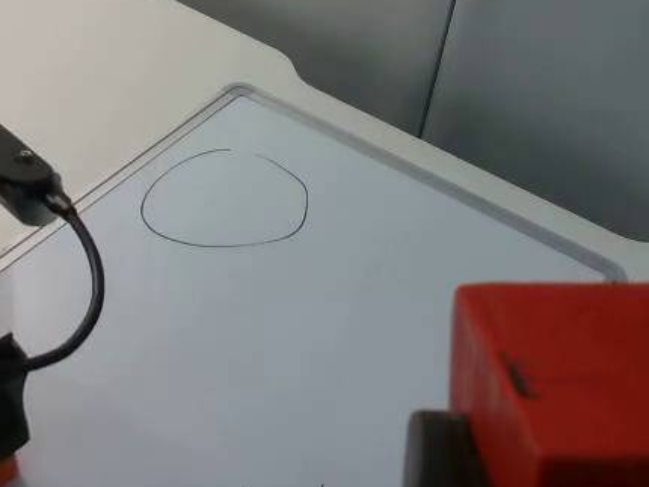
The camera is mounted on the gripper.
distance camera to point (249, 355) (inches) ... 25.0
sensor-to-point (344, 312) distance (inches) ... 26.6
closer: the thin drawn circle @ (224, 199) or the red cube @ (645, 403) ... red cube
point (577, 270) depth (inches) ... 29.3
viewer distance to point (568, 29) (inches) ... 30.9
point (568, 29) → point (366, 219) length (inches) ... 9.4
